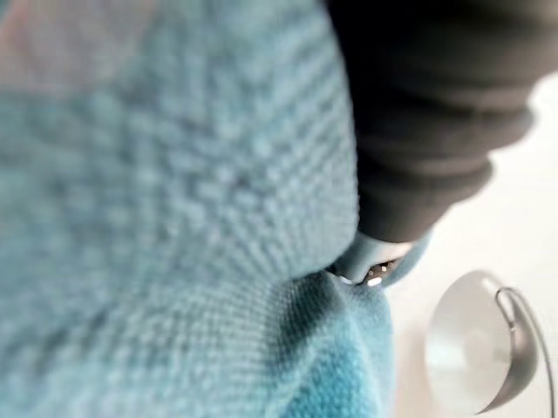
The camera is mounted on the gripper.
Find the real distance, not the image one, between the spot at column 222, row 131 and the spot at column 222, row 181. Use metres.
0.011 m

distance from the spot at column 319, row 220 to the spot at column 187, row 282?
a. 0.061 m
b. 0.038 m
b

What's the depth to the spot at column 5, row 85?
a. 0.028 m
b. 0.131 m
c. 0.047 m
d. 0.078 m
c

So how far away from us is the spot at column 222, row 181 in this picture?
a. 0.086 m
b. 0.061 m
b

The spot at column 187, row 282 — depth?
a. 0.034 m
b. 0.017 m
c. 0.067 m
d. 0.009 m
c

I want to know how far the spot at column 237, row 313 is from the camera.
a. 0.079 m
b. 0.163 m
a

I need to know: is the spot at column 222, row 131 over 0.1 m from the camera?
a. No
b. Yes
a

I want to know how far the spot at column 5, row 85 is from the spot at column 281, row 171.
a. 0.090 m
b. 0.054 m
b

